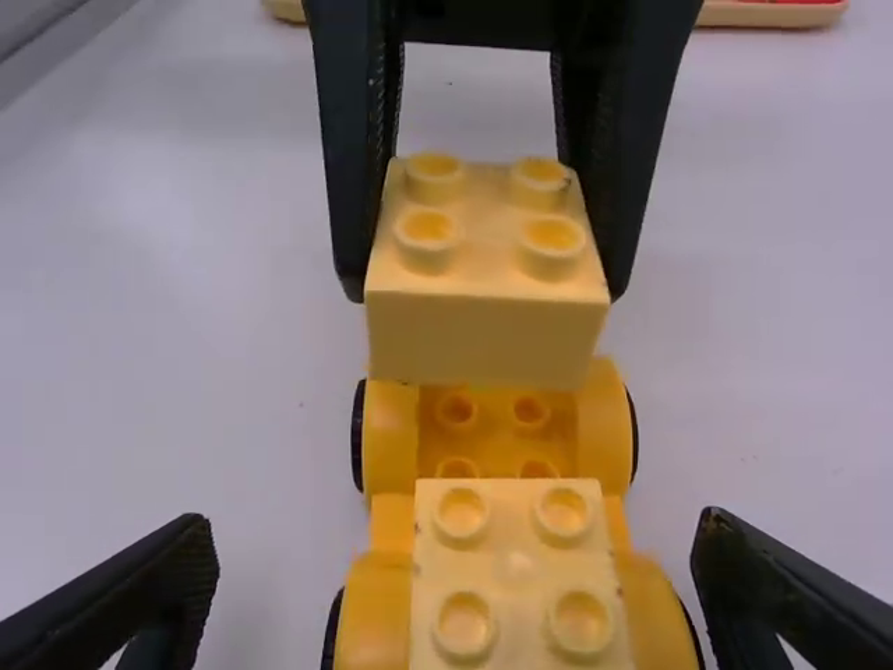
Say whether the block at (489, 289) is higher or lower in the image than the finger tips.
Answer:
Higher.
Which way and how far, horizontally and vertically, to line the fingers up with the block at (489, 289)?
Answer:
0.005 meters right, then 0.048 meters up.
